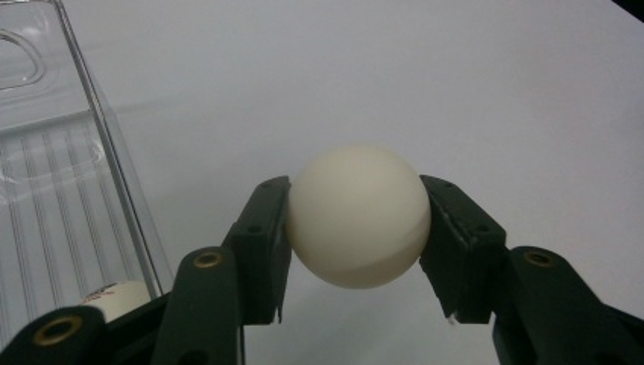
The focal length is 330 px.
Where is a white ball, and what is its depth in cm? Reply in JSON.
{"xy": [359, 218], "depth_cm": 7.1}
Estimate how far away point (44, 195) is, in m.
0.177
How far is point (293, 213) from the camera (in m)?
0.079
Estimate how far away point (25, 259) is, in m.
0.160
